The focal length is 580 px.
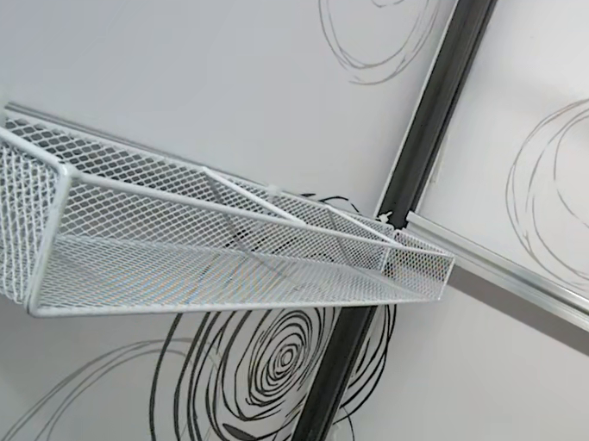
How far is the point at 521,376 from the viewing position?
601 mm

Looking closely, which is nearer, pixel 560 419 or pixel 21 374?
pixel 21 374

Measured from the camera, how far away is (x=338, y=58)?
51.7cm

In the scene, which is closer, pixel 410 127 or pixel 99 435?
pixel 99 435

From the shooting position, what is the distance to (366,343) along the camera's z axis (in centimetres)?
70.6

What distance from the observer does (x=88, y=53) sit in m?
0.357

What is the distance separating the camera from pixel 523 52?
2.081 ft

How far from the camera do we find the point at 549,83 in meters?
0.616

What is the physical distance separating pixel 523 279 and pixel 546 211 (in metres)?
0.077

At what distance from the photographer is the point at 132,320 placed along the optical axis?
0.447m

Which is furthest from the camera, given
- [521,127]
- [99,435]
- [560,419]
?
[521,127]

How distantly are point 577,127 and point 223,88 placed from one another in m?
0.378

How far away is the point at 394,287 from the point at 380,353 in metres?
0.191

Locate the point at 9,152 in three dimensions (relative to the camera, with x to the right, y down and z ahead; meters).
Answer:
(-0.092, -0.019, 0.250)

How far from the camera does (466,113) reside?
66.8 cm

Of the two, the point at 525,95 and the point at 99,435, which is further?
the point at 525,95

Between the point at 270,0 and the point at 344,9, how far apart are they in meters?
0.088

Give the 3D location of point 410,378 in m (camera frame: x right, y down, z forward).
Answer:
(0.137, 0.178, 0.679)

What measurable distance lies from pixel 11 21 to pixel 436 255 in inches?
15.25

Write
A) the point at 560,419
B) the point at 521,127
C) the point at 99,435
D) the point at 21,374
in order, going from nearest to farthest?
1. the point at 21,374
2. the point at 99,435
3. the point at 560,419
4. the point at 521,127

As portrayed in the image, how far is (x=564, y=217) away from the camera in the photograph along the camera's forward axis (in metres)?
0.594

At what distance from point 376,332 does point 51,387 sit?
385 mm

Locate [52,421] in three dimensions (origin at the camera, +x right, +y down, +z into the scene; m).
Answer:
(-0.148, 0.125, 0.425)
